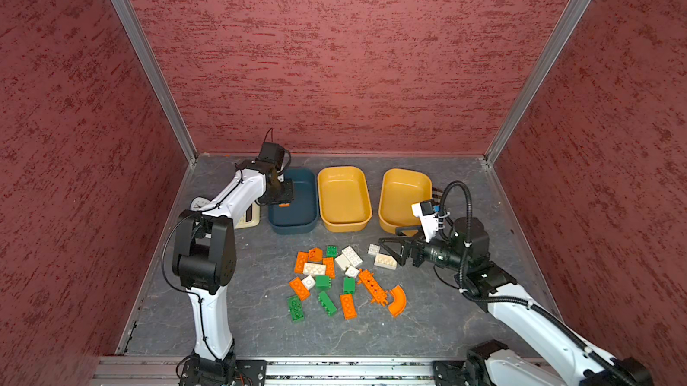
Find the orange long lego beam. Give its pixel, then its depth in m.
(367, 279), 0.904 m
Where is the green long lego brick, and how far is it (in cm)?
(327, 303), 84.6 cm
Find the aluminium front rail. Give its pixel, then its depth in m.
(125, 375), 0.763 m
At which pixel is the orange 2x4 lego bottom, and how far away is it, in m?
(348, 310), 0.852 m
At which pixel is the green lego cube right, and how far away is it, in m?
(348, 284), 0.879 m
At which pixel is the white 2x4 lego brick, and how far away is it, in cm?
(348, 256), 94.8 cm
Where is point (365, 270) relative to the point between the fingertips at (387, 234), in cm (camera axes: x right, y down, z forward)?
-4.0, 12.7, 13.2
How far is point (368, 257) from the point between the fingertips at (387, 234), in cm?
19.9
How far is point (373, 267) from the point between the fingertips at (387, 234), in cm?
20.0
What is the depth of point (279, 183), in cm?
84.1
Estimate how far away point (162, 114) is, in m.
1.083
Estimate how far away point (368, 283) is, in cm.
89.4
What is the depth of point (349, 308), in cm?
85.6
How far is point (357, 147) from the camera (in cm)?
126.4
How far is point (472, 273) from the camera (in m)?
0.646
